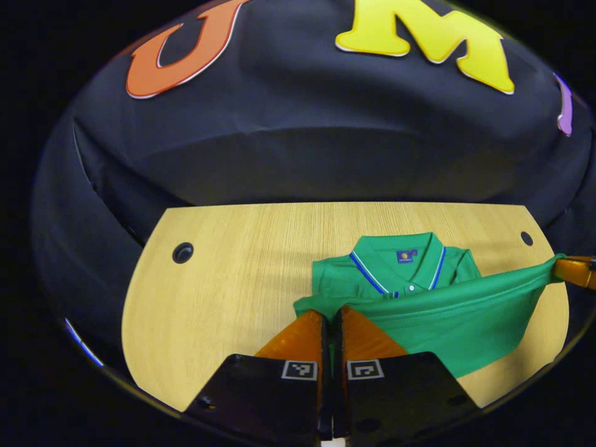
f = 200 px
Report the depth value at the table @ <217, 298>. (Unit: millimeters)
290
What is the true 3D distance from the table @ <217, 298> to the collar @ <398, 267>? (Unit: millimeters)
306
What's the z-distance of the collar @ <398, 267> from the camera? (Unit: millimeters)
289
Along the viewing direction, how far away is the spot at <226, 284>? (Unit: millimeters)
308
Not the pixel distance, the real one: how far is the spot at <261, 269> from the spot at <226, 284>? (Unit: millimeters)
69
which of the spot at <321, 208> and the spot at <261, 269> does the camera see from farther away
spot at <321, 208>
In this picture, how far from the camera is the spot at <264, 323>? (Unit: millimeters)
252
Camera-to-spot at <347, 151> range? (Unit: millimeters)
307
